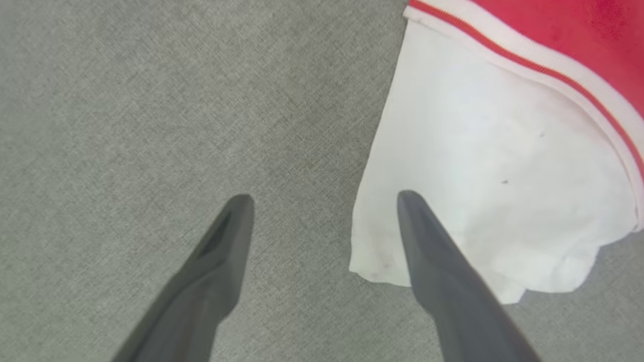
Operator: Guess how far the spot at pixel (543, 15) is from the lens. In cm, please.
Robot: Estimated at 15.9 centimeters.
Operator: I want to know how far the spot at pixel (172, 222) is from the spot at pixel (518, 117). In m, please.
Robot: My estimate is 0.180 meters.
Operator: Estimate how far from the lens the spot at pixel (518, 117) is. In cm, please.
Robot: Its depth is about 16.2 centimeters.
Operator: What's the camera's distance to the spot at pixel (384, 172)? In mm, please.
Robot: Estimated at 179 millimeters.
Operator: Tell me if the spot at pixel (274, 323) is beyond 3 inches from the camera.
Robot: Yes
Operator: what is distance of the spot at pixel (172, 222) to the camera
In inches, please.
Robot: It's about 7.7 inches away.
